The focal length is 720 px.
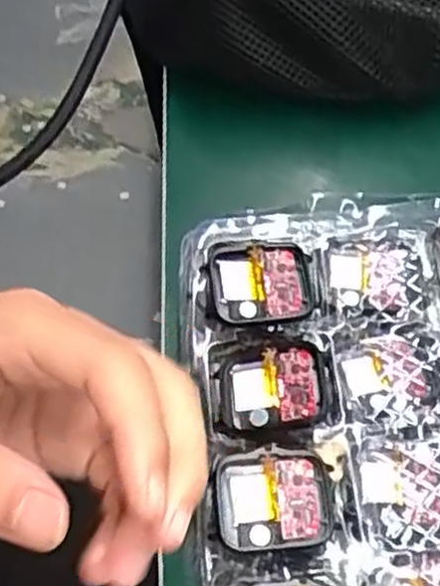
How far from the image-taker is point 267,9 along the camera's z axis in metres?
0.392

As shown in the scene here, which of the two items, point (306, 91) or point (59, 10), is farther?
point (59, 10)

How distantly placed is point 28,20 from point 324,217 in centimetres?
129.9

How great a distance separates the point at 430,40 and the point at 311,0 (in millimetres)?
67

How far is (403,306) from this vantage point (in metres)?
0.318

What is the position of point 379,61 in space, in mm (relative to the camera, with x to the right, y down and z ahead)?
(86, -124, 398)

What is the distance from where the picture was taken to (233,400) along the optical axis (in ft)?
0.970

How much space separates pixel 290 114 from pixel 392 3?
78 millimetres

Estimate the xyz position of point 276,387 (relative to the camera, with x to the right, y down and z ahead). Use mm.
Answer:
(23, 39, 294)

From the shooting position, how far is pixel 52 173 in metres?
1.312

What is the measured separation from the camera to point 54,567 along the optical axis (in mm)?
408

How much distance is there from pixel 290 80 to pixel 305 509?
25.0cm

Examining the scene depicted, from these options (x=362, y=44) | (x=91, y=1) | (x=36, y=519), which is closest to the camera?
(x=36, y=519)

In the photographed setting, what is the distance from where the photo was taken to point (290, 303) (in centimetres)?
31.4

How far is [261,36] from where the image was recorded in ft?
1.317

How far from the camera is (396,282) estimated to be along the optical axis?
324 mm

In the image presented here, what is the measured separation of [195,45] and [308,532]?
27.5cm

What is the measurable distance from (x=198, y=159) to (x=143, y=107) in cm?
94.2

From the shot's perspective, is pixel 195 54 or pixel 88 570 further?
pixel 195 54

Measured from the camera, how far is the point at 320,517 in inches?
10.46

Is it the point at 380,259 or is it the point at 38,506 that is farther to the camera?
the point at 380,259

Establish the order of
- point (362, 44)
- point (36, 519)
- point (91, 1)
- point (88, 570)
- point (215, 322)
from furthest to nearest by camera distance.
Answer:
point (91, 1), point (362, 44), point (215, 322), point (88, 570), point (36, 519)

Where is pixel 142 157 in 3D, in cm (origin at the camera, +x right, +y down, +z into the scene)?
(-13.6, -23.8, 131.7)
